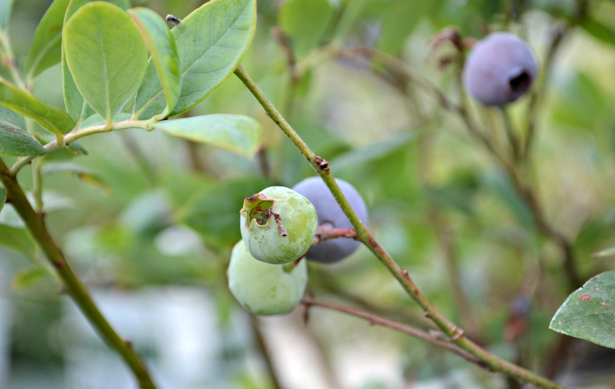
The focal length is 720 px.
How far does the green stem located at (81, 135) extend at its longest? I need it in centimeters. A rough figure will do.
2
What is the longest measurement of the reddish brown branch located at (395, 326)? I need it in centimeters. A rough figure will do.
4
What is the depth value of the reddish brown branch located at (395, 326)? I need it in centimeters. A rough figure will do.
13
